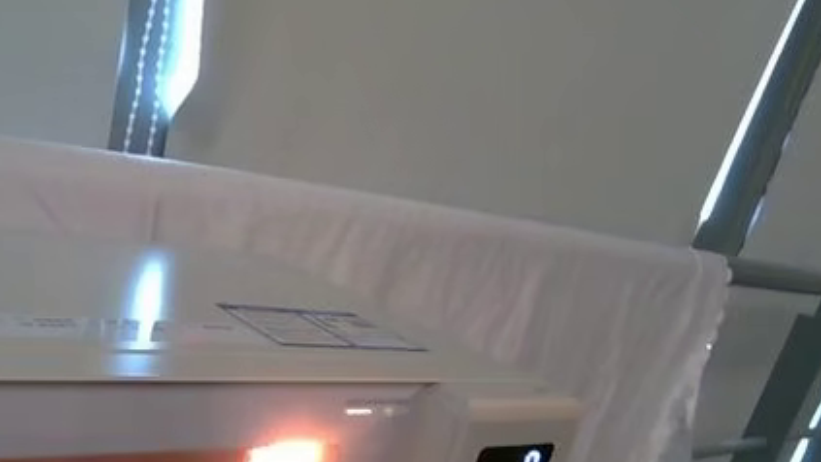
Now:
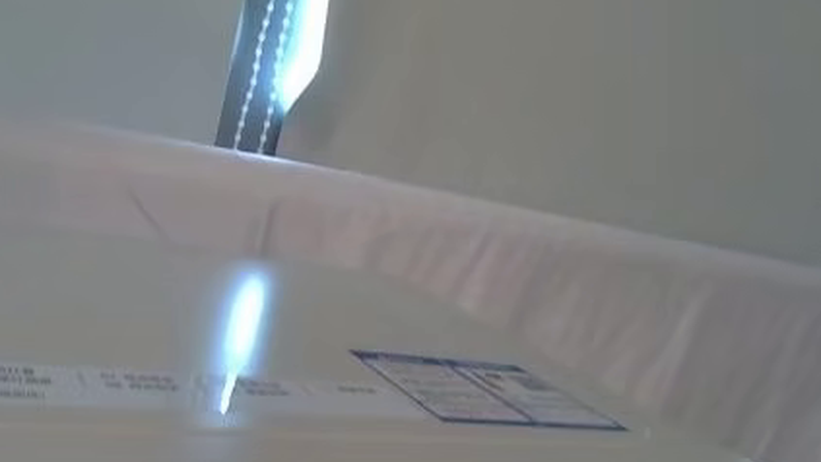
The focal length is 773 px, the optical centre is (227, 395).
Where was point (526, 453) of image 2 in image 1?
[341, 363]
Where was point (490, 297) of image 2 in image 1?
[356, 273]
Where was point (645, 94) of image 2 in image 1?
[488, 91]
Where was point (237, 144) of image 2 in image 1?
[127, 147]
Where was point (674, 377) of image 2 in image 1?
[526, 337]
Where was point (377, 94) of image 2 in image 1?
[251, 98]
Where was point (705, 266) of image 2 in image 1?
[542, 239]
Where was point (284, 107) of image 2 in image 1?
[168, 114]
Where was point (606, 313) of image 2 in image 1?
[460, 283]
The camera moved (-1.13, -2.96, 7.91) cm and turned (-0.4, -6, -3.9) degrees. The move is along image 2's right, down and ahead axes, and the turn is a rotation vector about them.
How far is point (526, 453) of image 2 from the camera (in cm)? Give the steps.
Same point in image 1: (341, 363)
Lens distortion: small
Corrected for the turn = (341, 363) rotated by (0.4, 6, 3.9) degrees = (427, 368)
Parallax in x = 427 - 526 = -99 px
Pixels from centre = 427 - 227 = 200 px
Depth = (focal length * move right - pixels from centre * move ahead) / parallax = (773 * (-1.13) - 200 * 7.91) / (-99) = (-873.49 - 1582) / (-99) = -2455.49 / (-99) = 24.8 cm
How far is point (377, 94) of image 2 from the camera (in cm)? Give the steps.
Same point in image 1: (251, 98)
Lens distortion: small
Corrected for the turn = (251, 98) rotated by (0.4, 6, 3.9) degrees = (353, 94)
Parallax in x = 353 - 377 = -24 px
Pixels from centre = 353 - 227 = 126 px
Depth = (focal length * move right - pixels from centre * move ahead) / parallax = (773 * (-1.13) - 126 * 7.91) / (-24) = (-873.49 - 996.66) / (-24) = -1870.15 / (-24) = 77.9 cm
